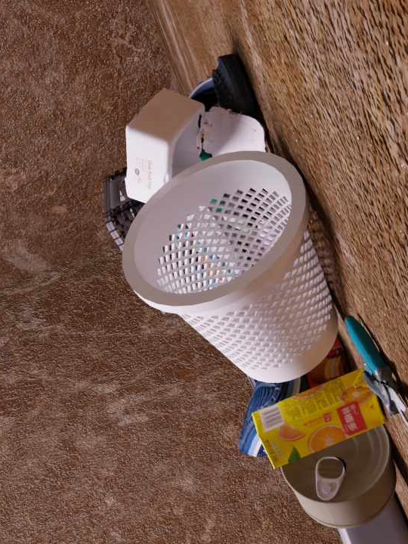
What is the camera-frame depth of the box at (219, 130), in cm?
78.8
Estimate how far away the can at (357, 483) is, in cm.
81.1
